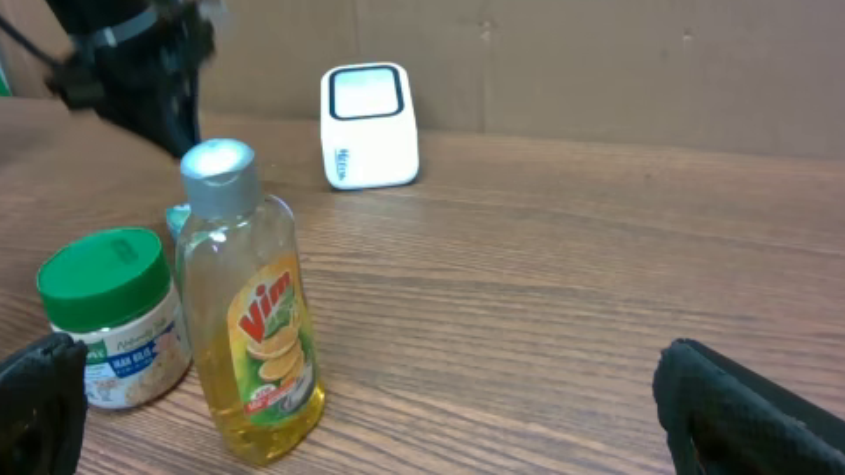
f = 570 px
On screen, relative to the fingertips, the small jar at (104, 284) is higher.
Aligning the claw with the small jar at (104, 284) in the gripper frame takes 14.8 centimeters to the left and 11.2 centimeters down.
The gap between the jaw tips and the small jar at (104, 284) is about 25.1 centimeters.
